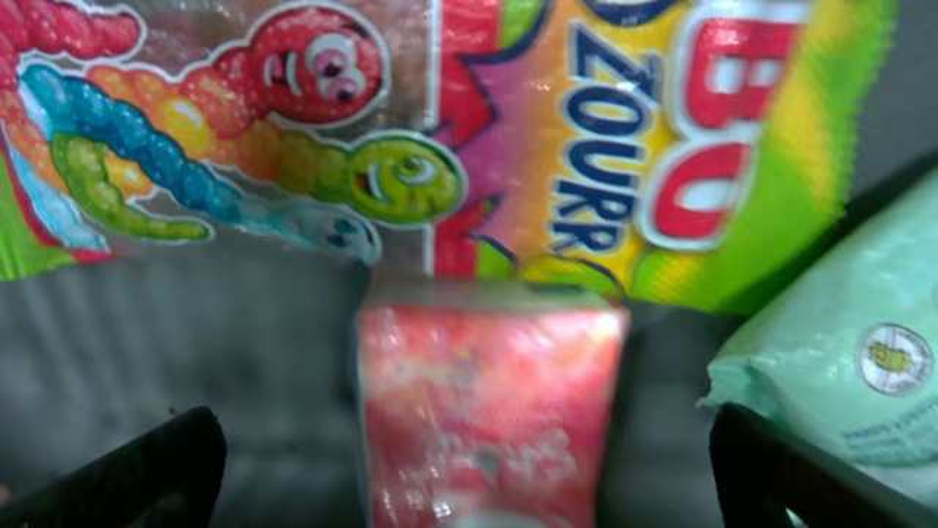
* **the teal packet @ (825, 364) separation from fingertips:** 7.2 centimeters
